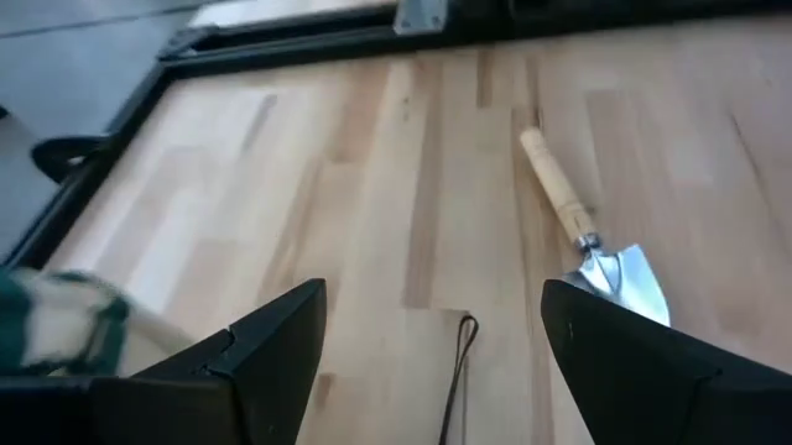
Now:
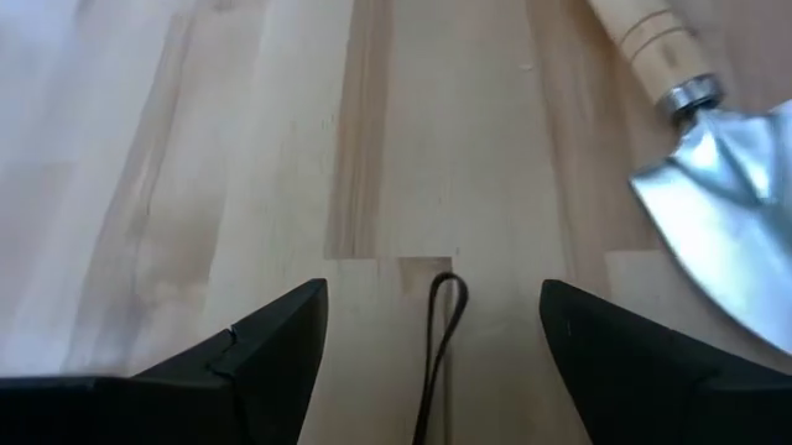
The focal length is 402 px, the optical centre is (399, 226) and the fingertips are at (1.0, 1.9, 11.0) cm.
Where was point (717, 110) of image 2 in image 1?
[598, 249]
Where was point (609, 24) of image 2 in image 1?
[553, 203]
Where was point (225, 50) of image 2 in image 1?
[341, 187]
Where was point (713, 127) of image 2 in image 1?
[596, 257]
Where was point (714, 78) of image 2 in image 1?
[596, 235]
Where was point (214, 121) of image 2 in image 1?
[335, 226]
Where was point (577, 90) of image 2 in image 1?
[537, 233]
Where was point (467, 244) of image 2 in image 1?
[479, 304]
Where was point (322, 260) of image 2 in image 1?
[398, 308]
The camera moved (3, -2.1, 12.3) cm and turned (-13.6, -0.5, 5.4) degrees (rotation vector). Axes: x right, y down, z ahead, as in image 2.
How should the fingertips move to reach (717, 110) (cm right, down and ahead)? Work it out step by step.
Same point in image 1: (598, 249)
Lens distortion: small
With the camera's turn undone = (598, 249) rotated by (13.6, 0.5, -5.4) degrees = (603, 133)
Disparity in x = 603 - 717 = -114 px
Pixels from centre = 603 - 399 = 204 px
Depth = (focal length * move right - pixels from centre * move ahead) / disparity = (402 * 3 - 204 * 12.3) / (-114) = (1206 - 2509.2) / (-114) = -1303.2 / (-114) = 11.4 cm
Right of the camera = (x - centre x) * depth / focal length = (717 - 399) * 11.4 / 402 = 9.0 cm
Down from the camera = (y - centre y) * depth / focal length = (110 - 226) * 11.4 / 402 = -3.3 cm
Offset = (right, down, depth) - fingertips = (9.0, -3.3, 11.4) - (1.0, 1.9, 11.0) = (8.0, -5.2, 0.4) cm
Would the fingertips close on that exact spot? no
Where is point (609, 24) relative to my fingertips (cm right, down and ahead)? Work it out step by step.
Same point in image 1: (553, 203)
Lens distortion: small
With the camera's turn undone = (553, 203) rotated by (13.6, 0.5, -5.4) degrees = (557, 88)
Disparity in y = 88 - 24 = 64 px
Pixels from centre = 88 - 226 = -138 px
Depth = (focal length * move down - pixels from centre * move ahead) / disparity = (402 * (-2.1) - (-138) * 12.3) / 64 = (-844.2 - (-1697.4)) / 64 = 853.2 / 64 = 13.3 cm
Right of the camera = (x - centre x) * depth / focal length = (609 - 399) * 13.3 / 402 = 6.9 cm
Down from the camera = (y - centre y) * depth / focal length = (24 - 226) * 13.3 / 402 = -6.7 cm
Offset = (right, down, depth) - fingertips = (6.9, -6.7, 13.3) - (1.0, 1.9, 11.0) = (5.9, -8.6, 2.3) cm
Would the fingertips close on that exact spot? no
